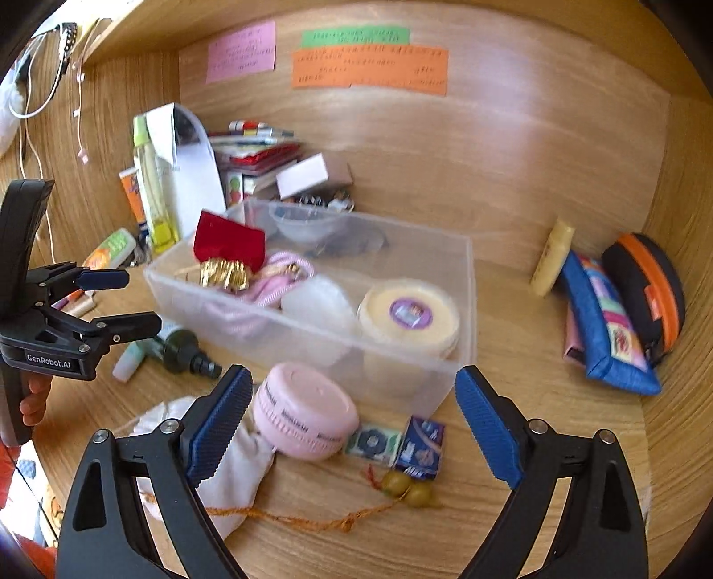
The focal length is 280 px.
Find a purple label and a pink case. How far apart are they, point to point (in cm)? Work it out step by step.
Purple label: pixel (412, 314), depth ≈ 17.6 cm
Pink case: pixel (303, 413), depth ≈ 12.7 cm
Gap in the image plane ≈ 7.9 cm
Depth gap = 17.6 - 12.7 = 4.9 cm
Distance = √(gap in the image plane² + depth gap²) = √(7.9² + 4.9²) = 9.3 cm
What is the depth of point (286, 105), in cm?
32.0
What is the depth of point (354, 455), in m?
0.156
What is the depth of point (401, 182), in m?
0.337
